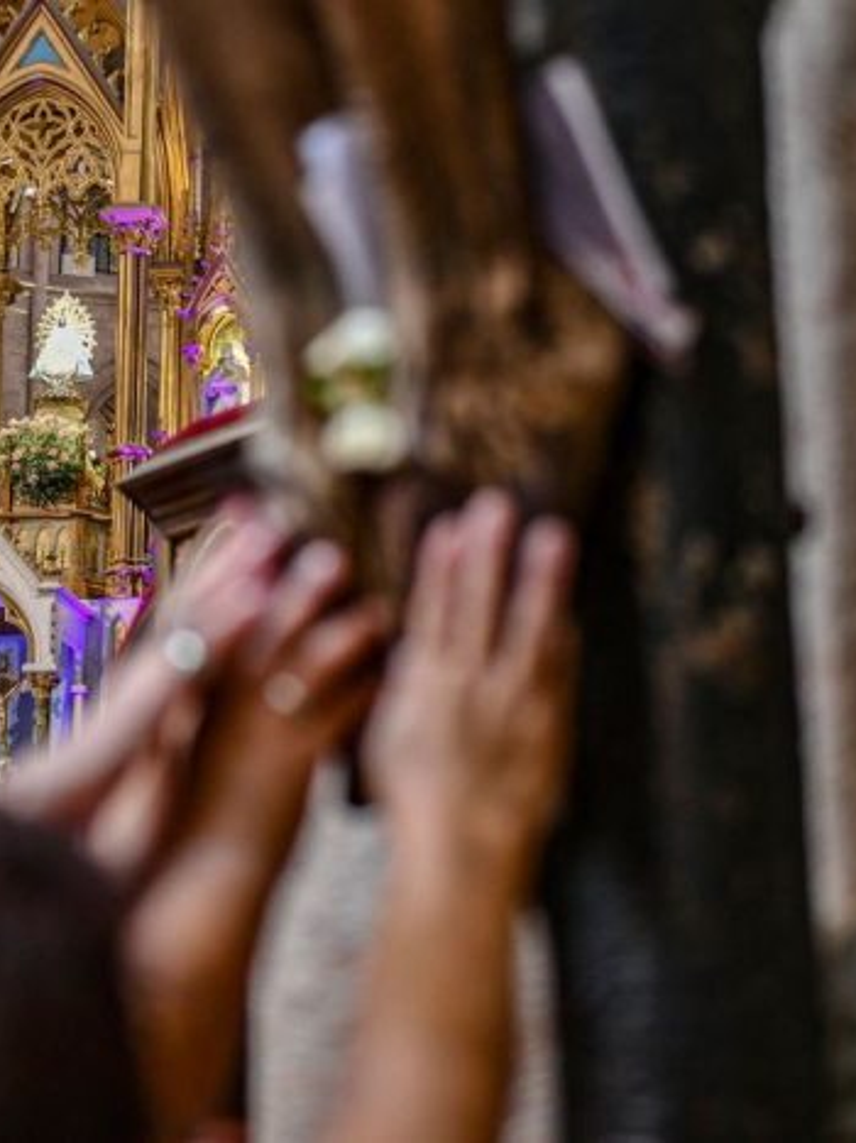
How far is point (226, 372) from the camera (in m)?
7.516
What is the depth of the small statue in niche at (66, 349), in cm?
765.2
